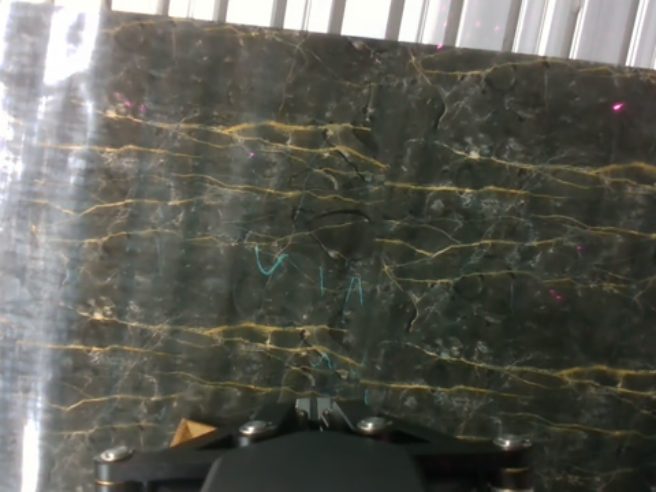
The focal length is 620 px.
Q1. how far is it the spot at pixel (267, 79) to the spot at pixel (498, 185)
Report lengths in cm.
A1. 17.9 centimetres

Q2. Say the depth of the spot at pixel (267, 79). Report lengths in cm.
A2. 43.1 centimetres

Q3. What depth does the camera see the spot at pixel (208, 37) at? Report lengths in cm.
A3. 42.8 centimetres

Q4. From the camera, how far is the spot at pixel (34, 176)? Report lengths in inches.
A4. 17.4 inches

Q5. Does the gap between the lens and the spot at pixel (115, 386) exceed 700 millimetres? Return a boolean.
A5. False

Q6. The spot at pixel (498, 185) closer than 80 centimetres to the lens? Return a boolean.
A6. True

